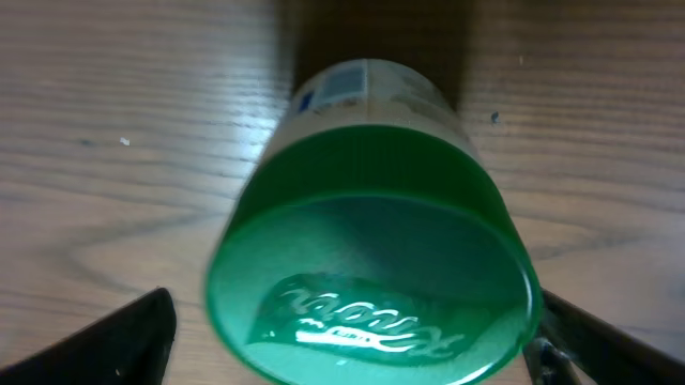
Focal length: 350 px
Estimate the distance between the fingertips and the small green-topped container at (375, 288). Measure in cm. 3.5
